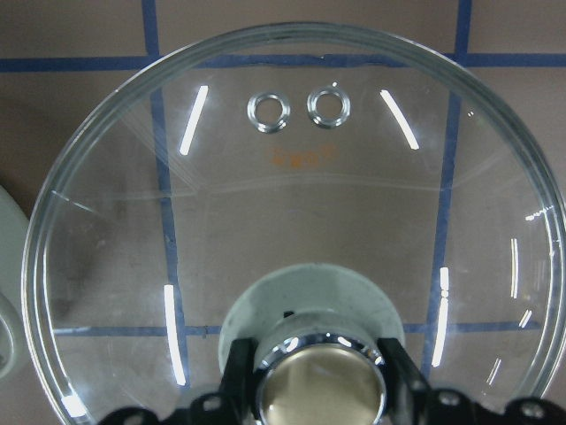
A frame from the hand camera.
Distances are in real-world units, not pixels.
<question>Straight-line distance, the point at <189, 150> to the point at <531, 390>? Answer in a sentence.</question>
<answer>That's roughly 27.2 centimeters.</answer>
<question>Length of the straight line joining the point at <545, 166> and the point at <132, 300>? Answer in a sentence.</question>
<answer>It's about 31.9 centimeters.</answer>
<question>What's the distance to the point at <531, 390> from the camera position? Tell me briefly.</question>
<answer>About 19.9 centimeters from the camera.</answer>
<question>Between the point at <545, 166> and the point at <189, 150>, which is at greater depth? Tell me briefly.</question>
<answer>the point at <189, 150></answer>
